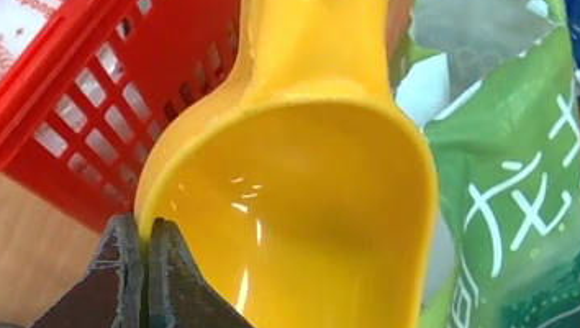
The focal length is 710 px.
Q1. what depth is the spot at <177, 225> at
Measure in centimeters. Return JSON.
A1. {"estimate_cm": 14.5}

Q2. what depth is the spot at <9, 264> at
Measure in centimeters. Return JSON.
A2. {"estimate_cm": 48.4}

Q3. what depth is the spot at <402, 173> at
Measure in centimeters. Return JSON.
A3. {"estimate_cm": 13.9}

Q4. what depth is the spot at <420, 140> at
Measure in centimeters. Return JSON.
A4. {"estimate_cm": 13.4}

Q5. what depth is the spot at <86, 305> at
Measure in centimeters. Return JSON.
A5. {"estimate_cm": 9.4}

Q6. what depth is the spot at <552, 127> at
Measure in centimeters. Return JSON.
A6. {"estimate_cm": 28.1}

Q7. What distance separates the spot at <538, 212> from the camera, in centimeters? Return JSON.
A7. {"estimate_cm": 29.0}

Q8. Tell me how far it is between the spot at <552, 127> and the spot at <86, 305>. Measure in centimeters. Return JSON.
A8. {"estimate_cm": 22.6}

